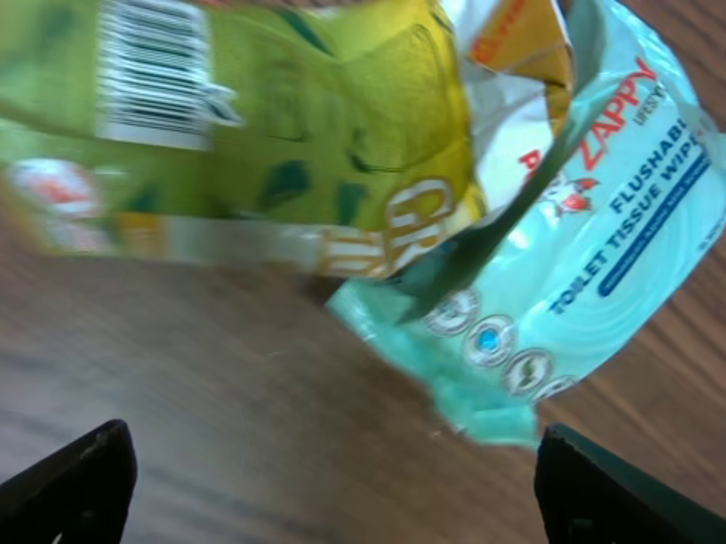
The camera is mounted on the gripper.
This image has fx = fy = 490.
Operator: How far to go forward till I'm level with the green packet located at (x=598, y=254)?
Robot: The green packet located at (x=598, y=254): 0.040 m.
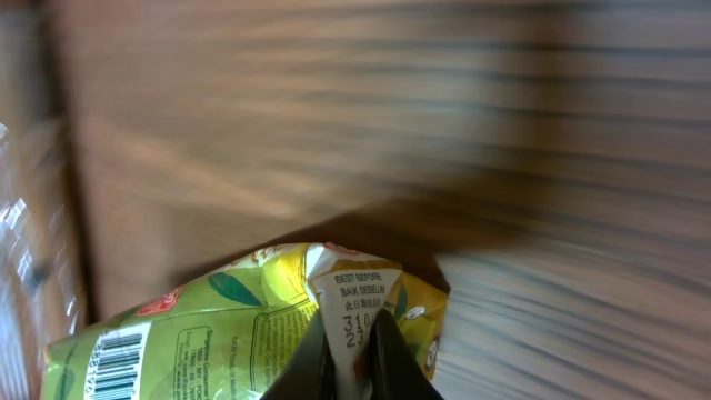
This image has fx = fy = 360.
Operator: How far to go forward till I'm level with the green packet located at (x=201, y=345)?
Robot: The green packet located at (x=201, y=345): 0.008 m.
